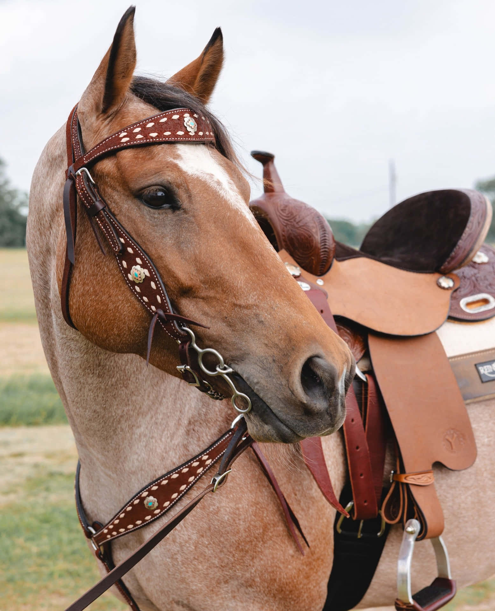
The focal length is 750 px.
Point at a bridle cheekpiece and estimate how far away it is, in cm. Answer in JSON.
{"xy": [129, 247], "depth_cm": 107.8}
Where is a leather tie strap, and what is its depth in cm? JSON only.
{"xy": [350, 432], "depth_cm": 130.9}
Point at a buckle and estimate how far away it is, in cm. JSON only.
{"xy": [361, 525], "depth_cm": 133.9}
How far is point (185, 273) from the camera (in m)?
1.064
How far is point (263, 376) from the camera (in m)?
1.032
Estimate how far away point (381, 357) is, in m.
1.392
